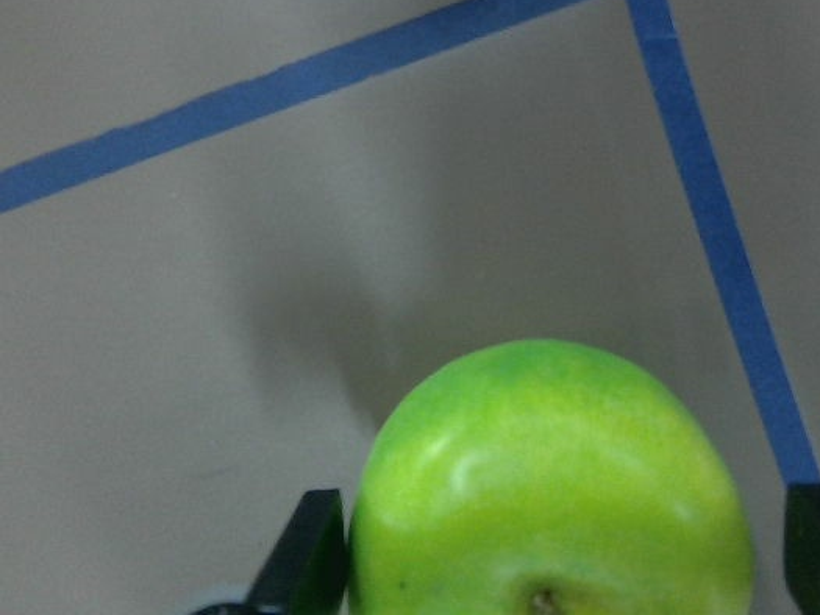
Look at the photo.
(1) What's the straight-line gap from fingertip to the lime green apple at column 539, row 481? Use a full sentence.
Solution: Measured from the fingertips, the lime green apple at column 539, row 481 is 3 centimetres away.
